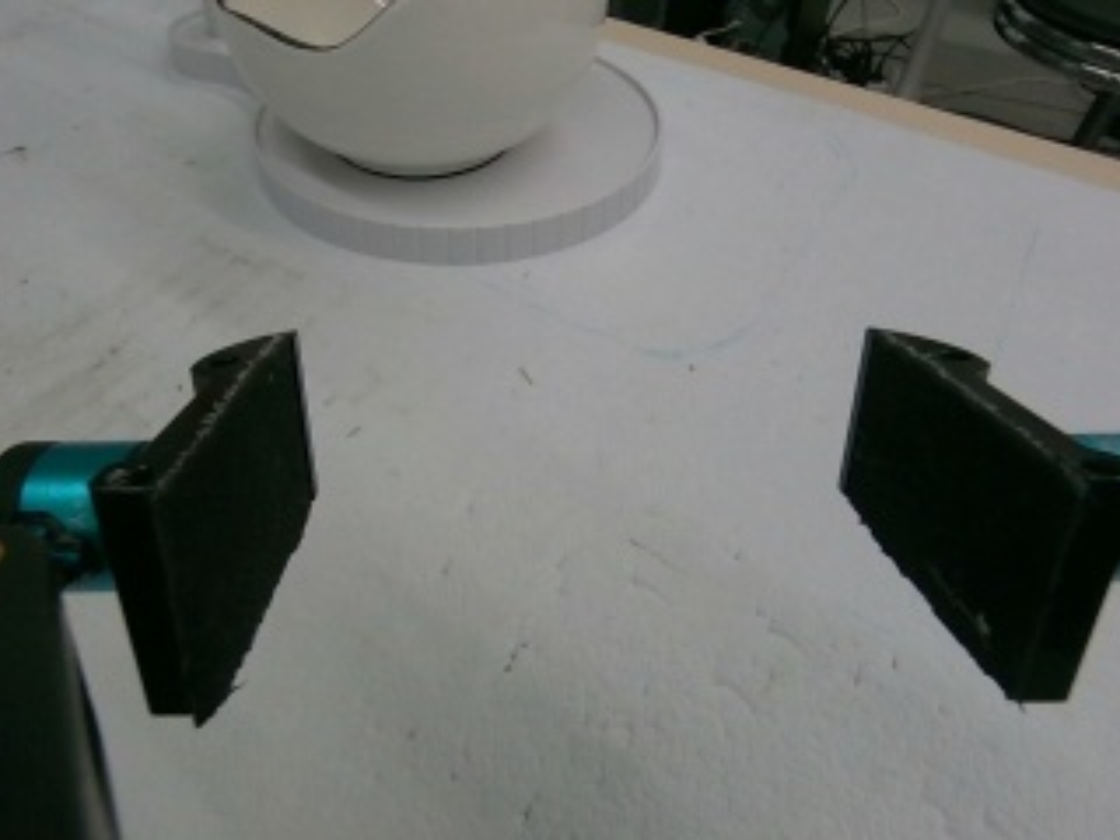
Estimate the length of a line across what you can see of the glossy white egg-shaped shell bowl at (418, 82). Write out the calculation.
Actual size ≈ 11.0 cm
Edge pixels: (246, 87), (572, 87)
Apparent size = 572 - 246 = 326 px
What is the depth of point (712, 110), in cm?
35.0
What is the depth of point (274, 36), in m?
0.227
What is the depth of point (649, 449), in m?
0.214
